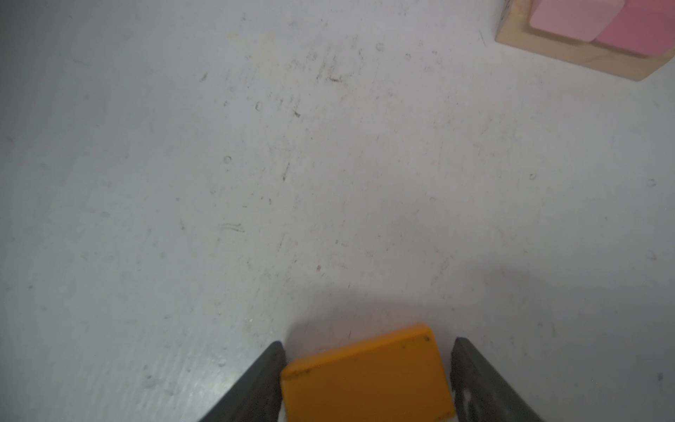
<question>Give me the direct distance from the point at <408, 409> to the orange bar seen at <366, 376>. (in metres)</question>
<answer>Estimated: 0.017 m.</answer>
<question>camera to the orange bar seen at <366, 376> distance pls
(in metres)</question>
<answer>Maybe 0.082 m.</answer>
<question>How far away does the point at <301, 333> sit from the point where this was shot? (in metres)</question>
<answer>Approximately 0.098 m.</answer>
